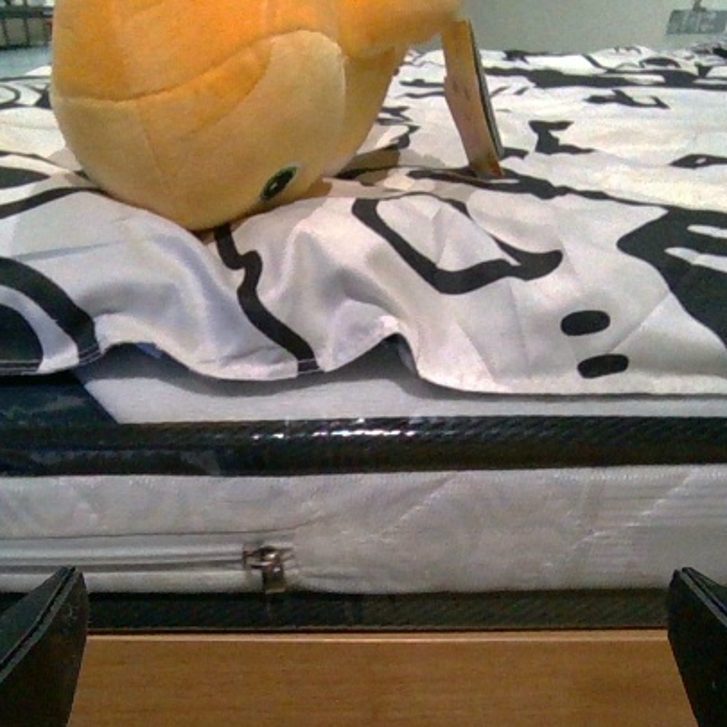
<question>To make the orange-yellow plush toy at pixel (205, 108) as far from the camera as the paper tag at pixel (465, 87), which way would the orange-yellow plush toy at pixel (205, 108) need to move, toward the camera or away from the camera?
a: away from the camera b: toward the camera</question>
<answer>a: away from the camera</answer>
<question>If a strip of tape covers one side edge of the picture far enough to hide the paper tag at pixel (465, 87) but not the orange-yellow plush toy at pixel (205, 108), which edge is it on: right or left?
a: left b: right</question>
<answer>b: right</answer>
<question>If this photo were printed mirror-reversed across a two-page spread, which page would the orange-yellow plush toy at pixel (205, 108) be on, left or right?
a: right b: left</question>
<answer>a: right</answer>
